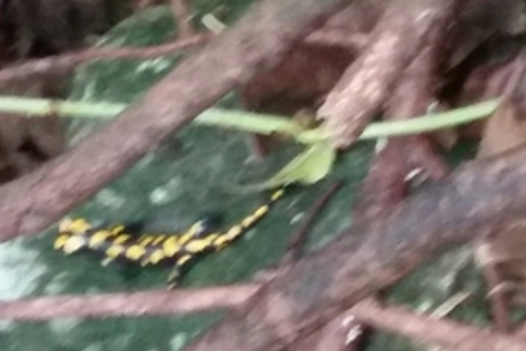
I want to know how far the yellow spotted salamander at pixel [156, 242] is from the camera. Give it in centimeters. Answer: 101.3 cm
